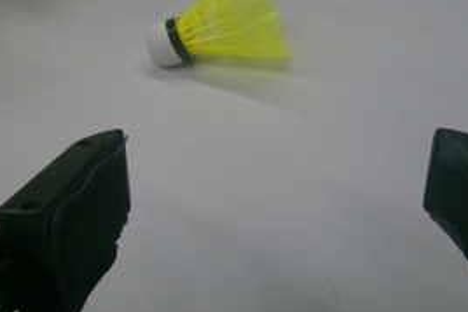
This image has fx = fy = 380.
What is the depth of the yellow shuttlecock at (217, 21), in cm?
22.0
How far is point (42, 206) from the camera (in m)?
0.063
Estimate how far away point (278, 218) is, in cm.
15.1
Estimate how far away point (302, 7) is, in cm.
28.1
